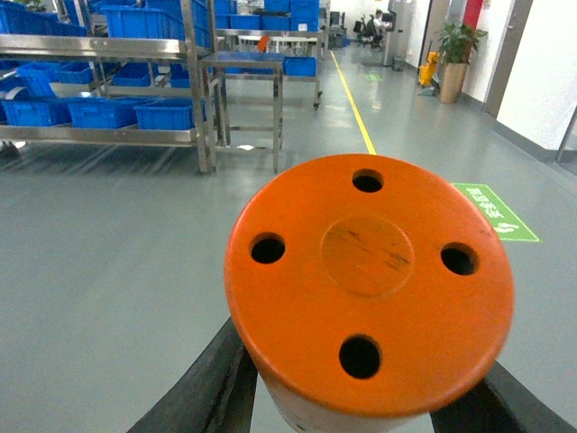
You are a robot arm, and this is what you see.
how far away is the spot at (160, 38) from the spot at (355, 221)
A: 400 centimetres
B: 664 centimetres
C: 1102 centimetres
D: 241 centimetres
D
Quick one: depth of the spot at (318, 336)?
A: 7 centimetres
B: 11 centimetres
A
From the camera's point of view, which is nearer: the spot at (160, 38) or the spot at (355, 221)?
A: the spot at (160, 38)
B: the spot at (355, 221)
B
